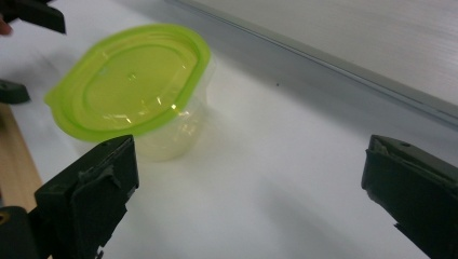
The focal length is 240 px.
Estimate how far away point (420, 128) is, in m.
0.163
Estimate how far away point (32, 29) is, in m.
0.344
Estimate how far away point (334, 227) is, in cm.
14.1
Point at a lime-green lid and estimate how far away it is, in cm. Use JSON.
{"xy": [124, 91], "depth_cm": 14.9}
